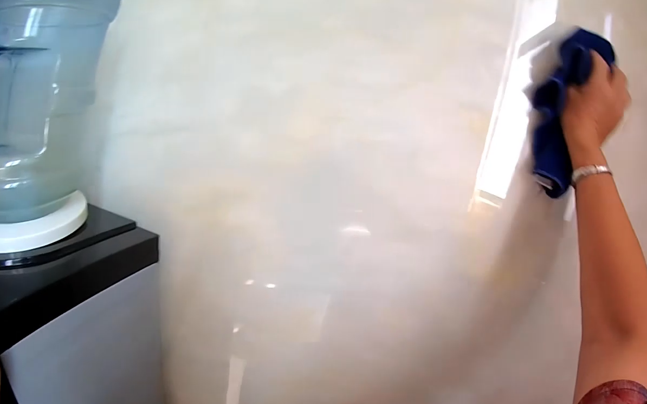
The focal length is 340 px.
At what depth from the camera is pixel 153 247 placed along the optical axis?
38.4 centimetres

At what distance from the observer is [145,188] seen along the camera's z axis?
1.422 ft

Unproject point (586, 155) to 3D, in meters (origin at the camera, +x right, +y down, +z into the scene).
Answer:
(0.274, -0.062, 0.272)

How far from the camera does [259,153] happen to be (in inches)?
15.81

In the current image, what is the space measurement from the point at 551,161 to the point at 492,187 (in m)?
0.080

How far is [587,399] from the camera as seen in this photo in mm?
151

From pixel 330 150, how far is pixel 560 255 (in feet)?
1.076

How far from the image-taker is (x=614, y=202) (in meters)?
0.226

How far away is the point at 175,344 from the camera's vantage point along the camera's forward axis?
468 mm

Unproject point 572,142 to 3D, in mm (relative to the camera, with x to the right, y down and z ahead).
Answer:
(263, -76, 284)

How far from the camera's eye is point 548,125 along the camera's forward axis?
1.014 feet

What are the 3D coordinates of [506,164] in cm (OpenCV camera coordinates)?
(21.2, -5.1, 35.0)

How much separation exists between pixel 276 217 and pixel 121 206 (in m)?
0.250

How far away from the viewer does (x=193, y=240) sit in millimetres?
434

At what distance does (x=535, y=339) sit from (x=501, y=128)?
29.9cm

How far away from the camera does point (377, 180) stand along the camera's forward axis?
1.243ft
